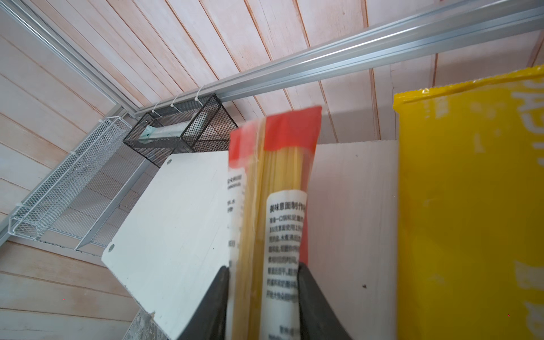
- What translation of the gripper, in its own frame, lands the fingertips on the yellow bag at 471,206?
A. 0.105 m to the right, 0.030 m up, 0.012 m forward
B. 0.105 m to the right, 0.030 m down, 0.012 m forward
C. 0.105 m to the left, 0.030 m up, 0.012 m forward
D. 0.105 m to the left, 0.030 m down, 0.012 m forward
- A. 0.105 m to the right, 0.030 m up, 0.012 m forward
